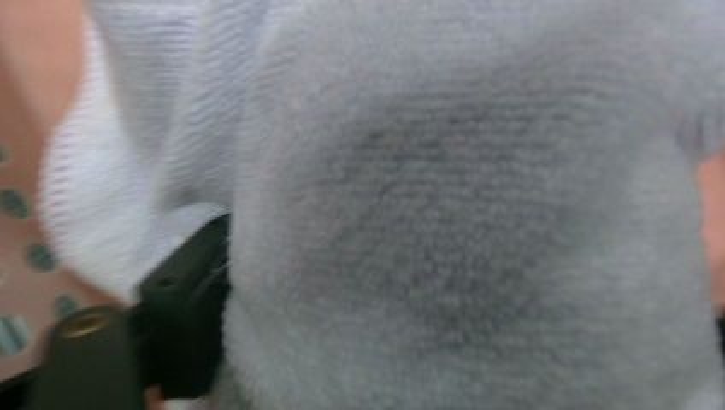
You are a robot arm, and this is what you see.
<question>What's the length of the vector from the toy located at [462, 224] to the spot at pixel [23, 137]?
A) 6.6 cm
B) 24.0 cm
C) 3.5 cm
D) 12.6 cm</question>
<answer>D</answer>
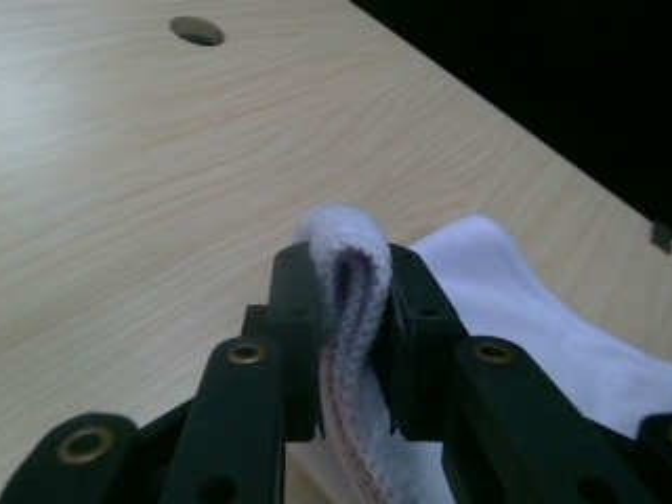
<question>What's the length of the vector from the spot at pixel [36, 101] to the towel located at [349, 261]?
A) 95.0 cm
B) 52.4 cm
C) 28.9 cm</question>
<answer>C</answer>
